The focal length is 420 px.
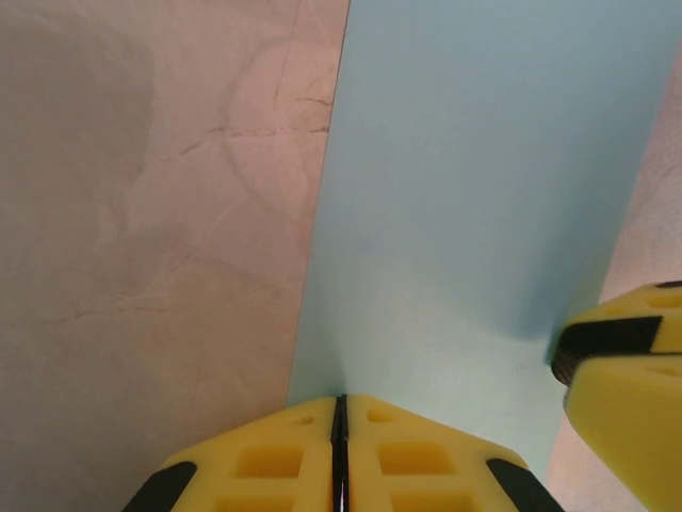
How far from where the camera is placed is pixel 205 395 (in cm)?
7.4

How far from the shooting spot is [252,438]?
0.228 feet

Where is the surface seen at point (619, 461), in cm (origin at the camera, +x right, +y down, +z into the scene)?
(5.4, 3.9, 7.9)

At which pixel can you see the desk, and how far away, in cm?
(149,213), 6.1 cm

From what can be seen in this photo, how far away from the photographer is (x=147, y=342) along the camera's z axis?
0.065 metres

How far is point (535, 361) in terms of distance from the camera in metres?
0.139

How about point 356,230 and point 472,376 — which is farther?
point 472,376

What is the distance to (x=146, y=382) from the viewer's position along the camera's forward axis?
0.220ft

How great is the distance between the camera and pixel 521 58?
95 mm

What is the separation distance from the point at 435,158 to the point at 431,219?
0.043 ft

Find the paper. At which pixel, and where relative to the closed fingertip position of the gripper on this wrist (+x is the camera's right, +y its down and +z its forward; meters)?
[480, 192], offset (0.034, -0.051, 0.007)

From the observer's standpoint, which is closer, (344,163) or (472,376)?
(344,163)

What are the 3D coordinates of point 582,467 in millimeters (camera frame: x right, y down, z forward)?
(116, 98, 193)

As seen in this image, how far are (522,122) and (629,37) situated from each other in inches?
1.87

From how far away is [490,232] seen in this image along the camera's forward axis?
0.349 ft

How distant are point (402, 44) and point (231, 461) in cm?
7.7

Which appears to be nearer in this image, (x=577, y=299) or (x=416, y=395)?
(x=416, y=395)

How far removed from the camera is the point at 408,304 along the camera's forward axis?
0.317ft

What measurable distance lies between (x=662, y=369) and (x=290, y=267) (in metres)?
0.072
